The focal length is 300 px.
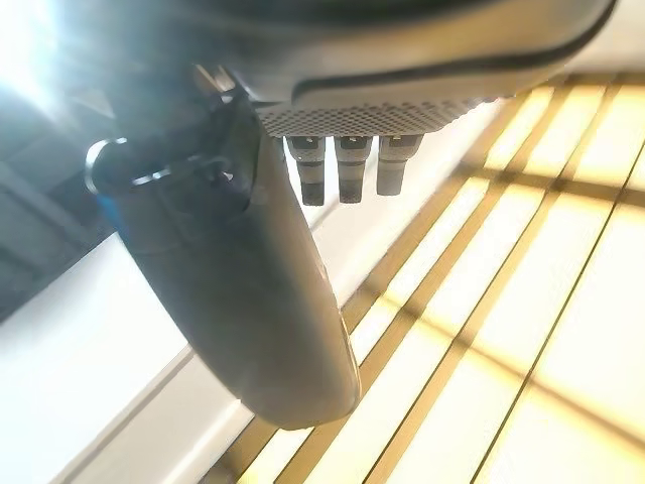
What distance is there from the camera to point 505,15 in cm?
4.1

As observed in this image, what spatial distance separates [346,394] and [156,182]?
8.7 cm

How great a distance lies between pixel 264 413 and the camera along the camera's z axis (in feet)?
0.323

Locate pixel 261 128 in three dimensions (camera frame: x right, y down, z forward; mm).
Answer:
(-11, -23, 57)

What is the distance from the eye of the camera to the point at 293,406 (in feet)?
0.312

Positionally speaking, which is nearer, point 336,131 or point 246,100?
point 246,100

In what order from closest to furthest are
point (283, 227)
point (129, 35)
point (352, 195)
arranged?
point (129, 35)
point (283, 227)
point (352, 195)

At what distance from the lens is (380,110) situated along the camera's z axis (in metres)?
0.068

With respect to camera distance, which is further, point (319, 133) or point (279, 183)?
point (319, 133)

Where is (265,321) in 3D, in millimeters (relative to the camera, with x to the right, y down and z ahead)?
(-13, 16, 71)

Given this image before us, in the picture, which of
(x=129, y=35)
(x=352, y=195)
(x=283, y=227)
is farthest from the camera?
(x=352, y=195)

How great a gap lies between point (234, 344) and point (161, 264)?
0.028 meters

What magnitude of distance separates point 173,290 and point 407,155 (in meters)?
0.110

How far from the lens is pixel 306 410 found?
0.098 metres

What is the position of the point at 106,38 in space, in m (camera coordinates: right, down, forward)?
(-0.030, -0.029, 0.042)

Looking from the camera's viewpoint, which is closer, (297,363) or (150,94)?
(150,94)

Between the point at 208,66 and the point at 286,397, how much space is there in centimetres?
8.5

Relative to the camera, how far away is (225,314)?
6.7 centimetres

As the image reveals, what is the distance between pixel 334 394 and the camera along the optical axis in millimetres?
96

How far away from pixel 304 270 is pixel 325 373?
0.119 ft

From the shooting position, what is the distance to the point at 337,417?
109 mm

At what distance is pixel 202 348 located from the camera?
7.6 cm
